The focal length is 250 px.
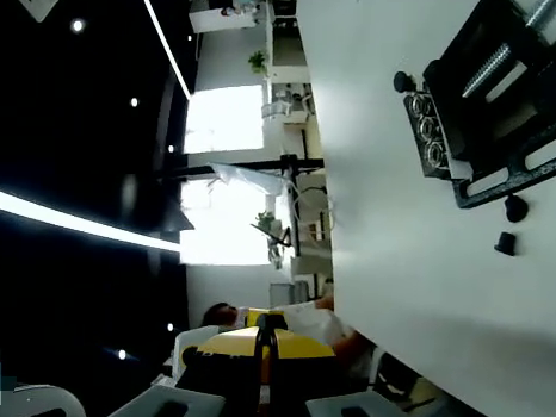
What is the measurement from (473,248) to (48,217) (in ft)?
6.645

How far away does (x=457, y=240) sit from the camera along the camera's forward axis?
19.3 centimetres

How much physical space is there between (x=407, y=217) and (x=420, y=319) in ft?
0.419

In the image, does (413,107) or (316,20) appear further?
(316,20)

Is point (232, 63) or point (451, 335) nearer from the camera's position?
point (451, 335)

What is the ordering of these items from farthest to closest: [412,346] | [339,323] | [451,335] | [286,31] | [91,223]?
[286,31] > [91,223] > [339,323] > [412,346] > [451,335]

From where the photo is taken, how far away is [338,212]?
61.6cm

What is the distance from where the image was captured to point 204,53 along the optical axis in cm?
459.4

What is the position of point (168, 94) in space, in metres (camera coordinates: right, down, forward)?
(-1.799, -1.923, 3.644)

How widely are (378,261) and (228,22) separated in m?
5.854

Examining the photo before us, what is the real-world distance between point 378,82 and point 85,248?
302.3 cm

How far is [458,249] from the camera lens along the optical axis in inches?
7.48

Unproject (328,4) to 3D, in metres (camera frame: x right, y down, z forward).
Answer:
(0.134, -0.493, 0.456)

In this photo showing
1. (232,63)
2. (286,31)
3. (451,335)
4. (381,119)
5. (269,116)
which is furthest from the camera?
(232,63)

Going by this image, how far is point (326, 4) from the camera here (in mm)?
471

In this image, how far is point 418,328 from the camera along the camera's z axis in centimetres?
24.4

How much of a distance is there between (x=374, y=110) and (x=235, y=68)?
513.9cm

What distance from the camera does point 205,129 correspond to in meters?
4.477

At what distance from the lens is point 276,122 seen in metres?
4.565

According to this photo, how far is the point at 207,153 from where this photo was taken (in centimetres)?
445.7

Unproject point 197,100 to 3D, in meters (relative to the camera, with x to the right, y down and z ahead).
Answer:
(-1.566, -2.150, 4.503)

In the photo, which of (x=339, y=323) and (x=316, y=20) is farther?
(x=339, y=323)

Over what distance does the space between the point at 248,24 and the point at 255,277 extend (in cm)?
524.2
